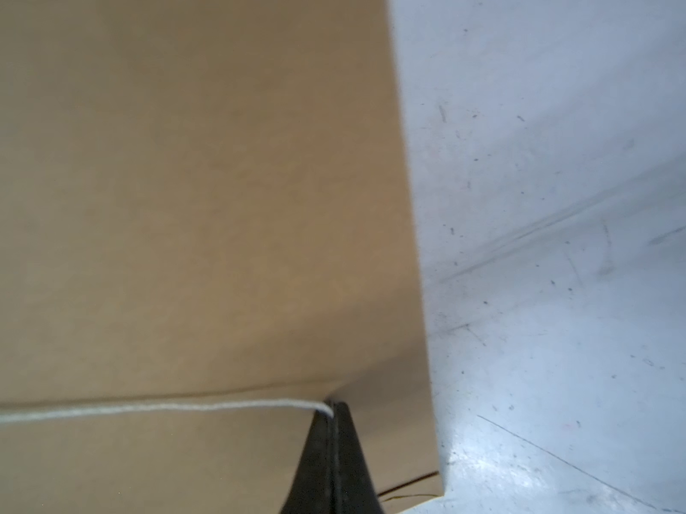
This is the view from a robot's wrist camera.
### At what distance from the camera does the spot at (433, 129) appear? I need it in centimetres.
23.1 cm

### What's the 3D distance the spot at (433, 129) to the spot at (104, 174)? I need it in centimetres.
23.3 cm

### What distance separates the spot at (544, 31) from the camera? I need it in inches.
8.0 in

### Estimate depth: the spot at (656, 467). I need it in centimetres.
15.6 cm

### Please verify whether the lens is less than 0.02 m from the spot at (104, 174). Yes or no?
no

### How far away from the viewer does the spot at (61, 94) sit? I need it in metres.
0.035 m

